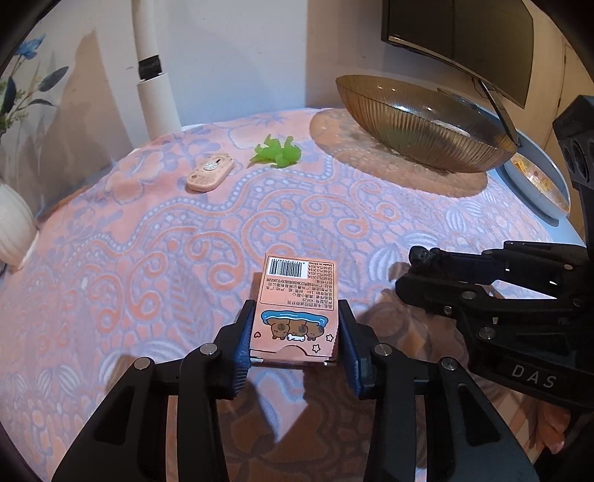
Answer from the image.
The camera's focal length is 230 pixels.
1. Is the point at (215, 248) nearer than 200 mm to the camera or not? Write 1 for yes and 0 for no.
1
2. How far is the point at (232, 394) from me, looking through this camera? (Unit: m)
I'd say 0.064 m.
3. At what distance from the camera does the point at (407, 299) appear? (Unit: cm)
11.9 cm.
